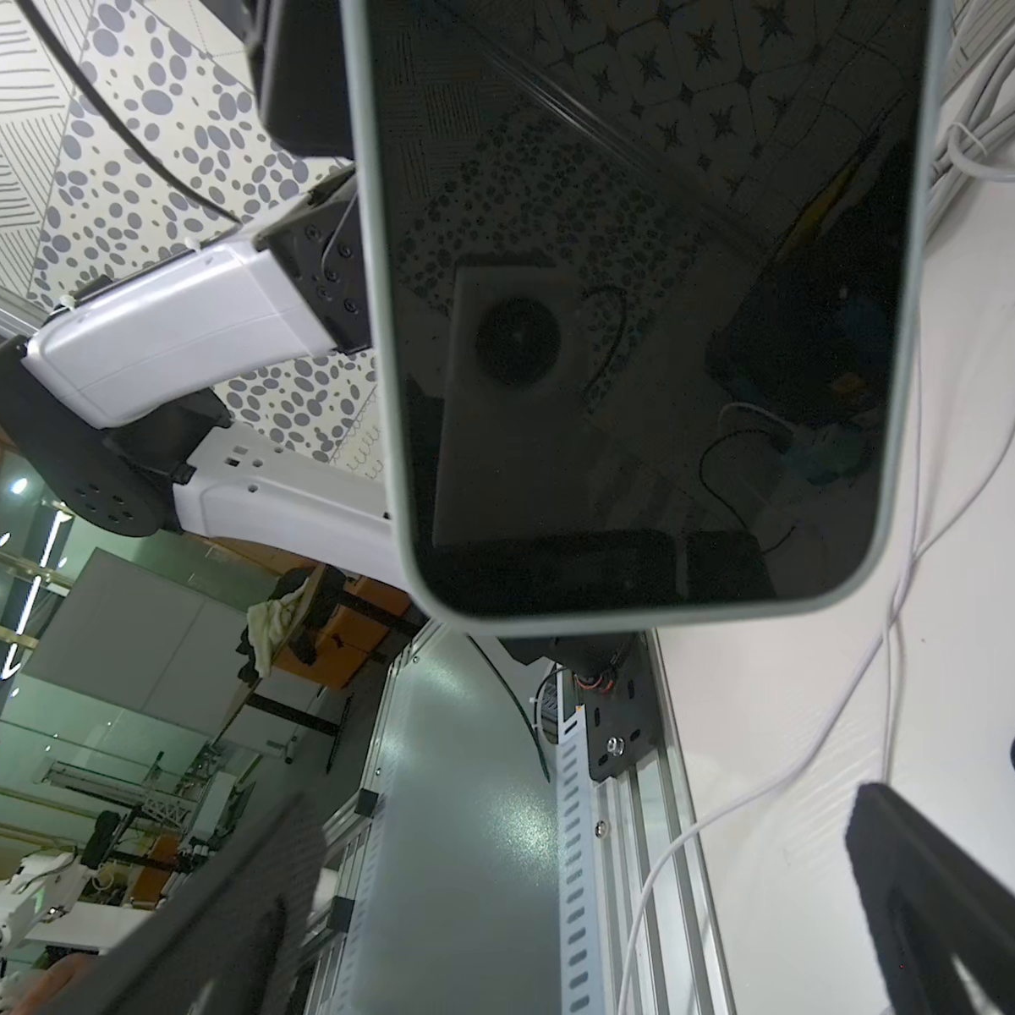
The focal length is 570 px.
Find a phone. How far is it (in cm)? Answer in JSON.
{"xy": [629, 298], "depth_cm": 7.4}
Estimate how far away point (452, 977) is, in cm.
45.4
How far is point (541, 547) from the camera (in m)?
0.078
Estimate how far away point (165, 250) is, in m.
0.595
